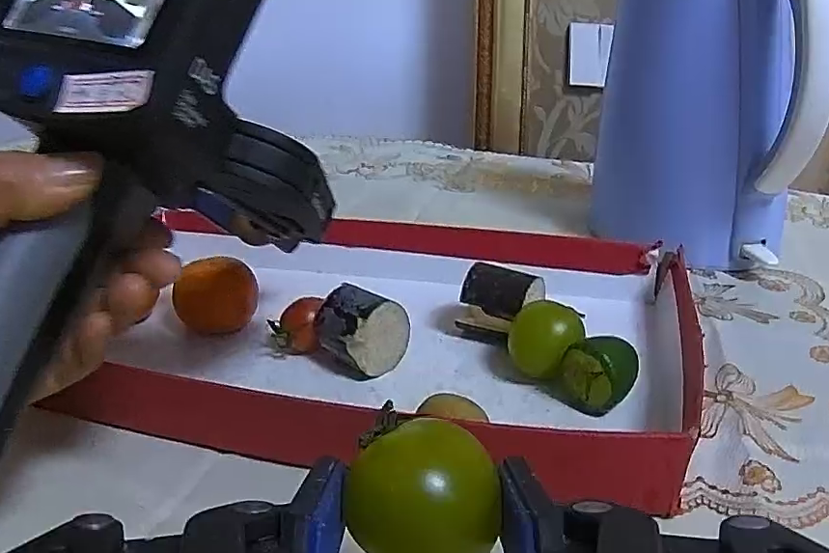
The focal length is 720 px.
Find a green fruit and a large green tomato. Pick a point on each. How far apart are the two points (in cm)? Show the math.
Green fruit: pixel (543, 330), depth ~ 31.6 cm
Large green tomato: pixel (420, 495), depth ~ 12.3 cm
Offset in the image plane ~ 5.8 cm
Depth offset = 31.6 - 12.3 = 19.3 cm
Distance = sqrt(offset in the image plane**2 + depth offset**2) = sqrt(5.8**2 + 19.3**2) = 20.2 cm
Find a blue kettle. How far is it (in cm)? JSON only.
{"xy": [726, 42], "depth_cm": 41.4}
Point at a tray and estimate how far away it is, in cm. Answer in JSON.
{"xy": [233, 396], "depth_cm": 25.4}
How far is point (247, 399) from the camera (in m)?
0.25
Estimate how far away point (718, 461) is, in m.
0.27
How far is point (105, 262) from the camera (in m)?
0.22
